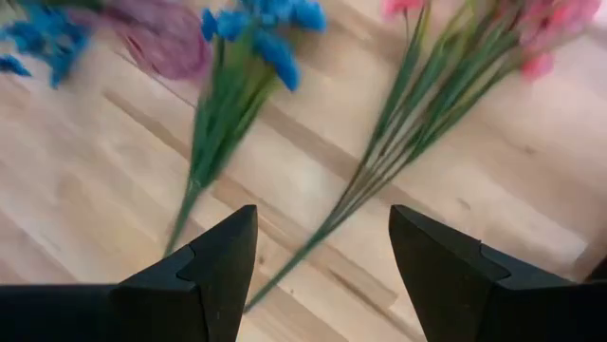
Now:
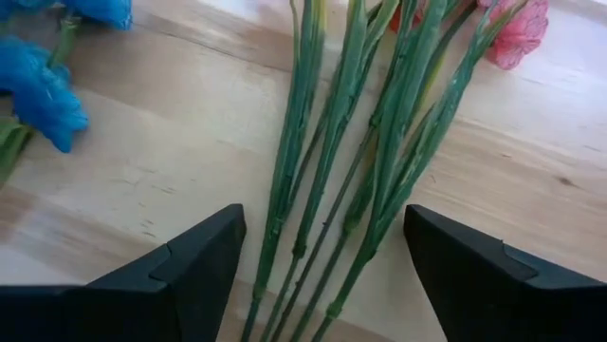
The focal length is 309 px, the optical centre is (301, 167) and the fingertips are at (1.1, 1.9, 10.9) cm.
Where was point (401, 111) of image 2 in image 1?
[444, 105]
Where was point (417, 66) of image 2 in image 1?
[460, 83]
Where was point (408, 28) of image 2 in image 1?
[469, 54]
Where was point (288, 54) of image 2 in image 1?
[400, 51]
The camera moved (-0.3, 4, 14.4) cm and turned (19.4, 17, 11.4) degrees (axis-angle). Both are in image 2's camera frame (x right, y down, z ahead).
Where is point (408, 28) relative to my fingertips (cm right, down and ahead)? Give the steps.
Same point in image 1: (469, 54)
Lens distortion: small
Without the rotation = (469, 54) rotated by (-19.4, -17, -11.4) degrees = (345, 151)
Parallax in y = 151 − 28 = 123 px
Pixels from centre = 151 − 167 = -16 px
Depth = (focal length × move down − pixels from centre × move ahead) / parallax = (309 × 4 − (-16) × 14.4) / 123 = (1236 − (-230.4)) / 123 = 1466.4 / 123 = 11.9 cm
Right of the camera = (x − centre x) × depth / focal length = (408 − 301) × 11.9 / 309 = 4.1 cm
Down from the camera = (y − centre y) × depth / focal length = (28 − 167) × 11.9 / 309 = -5.4 cm
From the fingertips = (right, down, depth) − fingertips = (4.1, -5.4, 11.9) − (1.1, 1.9, 10.9) = (3.0, -7.3, 1.0) cm
If I closed now, would that point be between the fingertips? no
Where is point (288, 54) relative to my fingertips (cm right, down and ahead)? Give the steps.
Same point in image 1: (400, 51)
Lens distortion: small
Without the rotation = (400, 51) rotated by (-19.4, -17, -11.4) degrees = (289, 156)
Parallax in y = 156 − 54 = 102 px
Pixels from centre = 156 − 167 = -11 px
Depth = (focal length × move down − pixels from centre × move ahead) / parallax = (309 × 4 − (-11) × 14.4) / 102 = (1236 − (-158.4)) / 102 = 1394.4 / 102 = 13.7 cm
Right of the camera = (x − centre x) × depth / focal length = (288 − 301) × 13.7 / 309 = -0.6 cm
Down from the camera = (y − centre y) × depth / focal length = (54 − 167) × 13.7 / 309 = -5.0 cm
From the fingertips = (right, down, depth) − fingertips = (-0.6, -5.0, 13.7) − (1.1, 1.9, 10.9) = (-1.7, -6.9, 2.8) cm
If I closed now, would that point be between the fingertips? no
